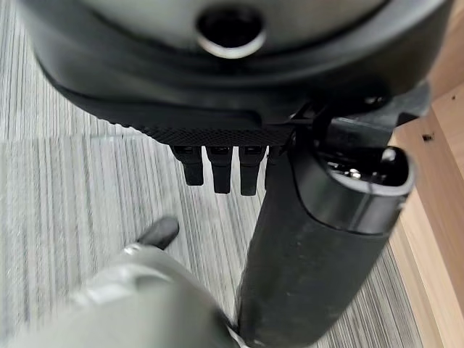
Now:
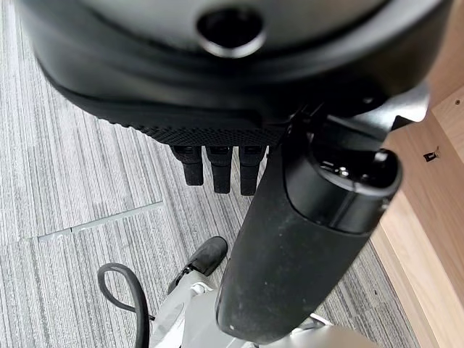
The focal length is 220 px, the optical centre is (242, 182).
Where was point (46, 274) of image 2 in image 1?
[95, 169]
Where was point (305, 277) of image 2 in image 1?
on the gripper
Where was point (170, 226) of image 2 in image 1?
hidden
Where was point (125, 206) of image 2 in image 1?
hidden
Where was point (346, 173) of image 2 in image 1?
on the gripper
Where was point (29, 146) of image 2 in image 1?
hidden
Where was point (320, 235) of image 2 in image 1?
on the gripper
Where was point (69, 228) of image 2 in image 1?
[121, 135]
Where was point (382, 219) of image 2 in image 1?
hidden
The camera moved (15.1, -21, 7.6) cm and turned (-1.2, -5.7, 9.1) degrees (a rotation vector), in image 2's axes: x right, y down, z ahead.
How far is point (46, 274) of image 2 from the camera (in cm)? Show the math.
Same point in image 1: (95, 169)
Lens distortion: small
Without the rotation = (95, 169) rotated by (1.2, 5.7, -9.1) degrees = (124, 186)
Disparity in y = 186 - 274 = -88 px
Pixels from centre = 186 - 182 = 4 px
Depth = (focal length * move down - pixels from centre * move ahead) / disparity = (220 * (-21) - 4 * 7.6) / (-88) = (-4620 - 30.4) / (-88) = -4650.4 / (-88) = 52.8 cm
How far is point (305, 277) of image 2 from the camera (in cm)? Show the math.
Same point in image 1: it moves with the camera, so can't triangulate
Depth ≈ 7.2 cm
